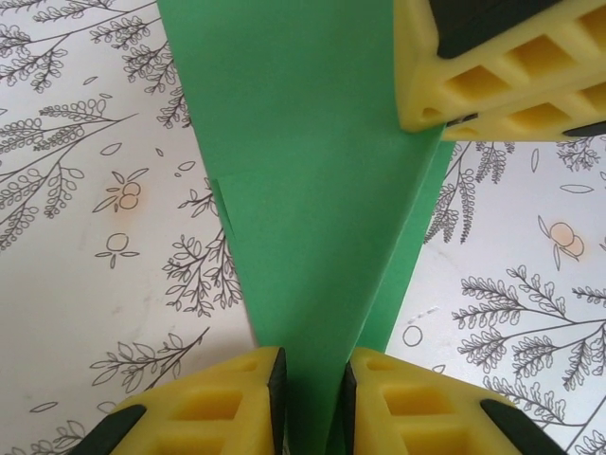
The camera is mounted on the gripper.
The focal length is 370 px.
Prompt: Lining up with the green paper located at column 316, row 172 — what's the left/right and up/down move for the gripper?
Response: right: 0.00 m / up: 0.04 m

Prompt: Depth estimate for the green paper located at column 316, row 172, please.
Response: 0.12 m

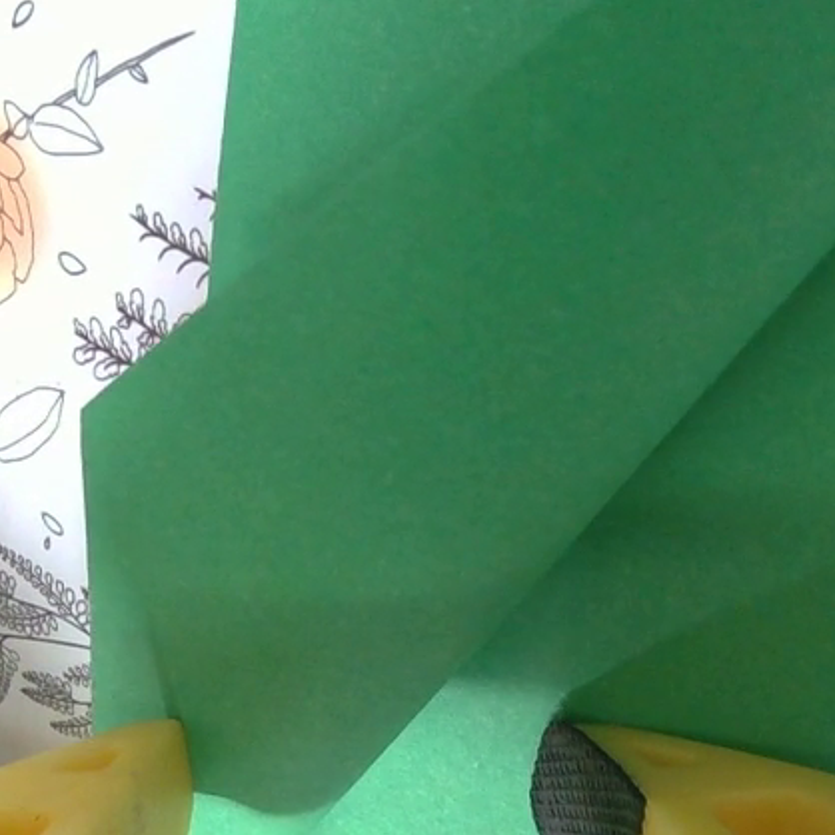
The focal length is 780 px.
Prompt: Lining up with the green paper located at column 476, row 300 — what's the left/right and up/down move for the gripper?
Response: right: 0.01 m / up: 0.05 m

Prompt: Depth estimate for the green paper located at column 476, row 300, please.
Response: 0.07 m

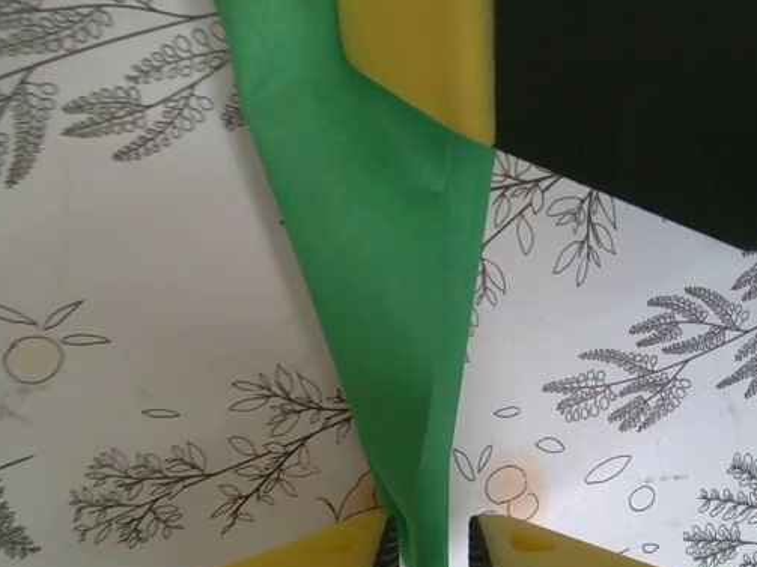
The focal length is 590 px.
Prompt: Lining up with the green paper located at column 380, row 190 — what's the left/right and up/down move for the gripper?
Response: left: 0.01 m / up: 0.05 m

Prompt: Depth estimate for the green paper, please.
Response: 0.10 m

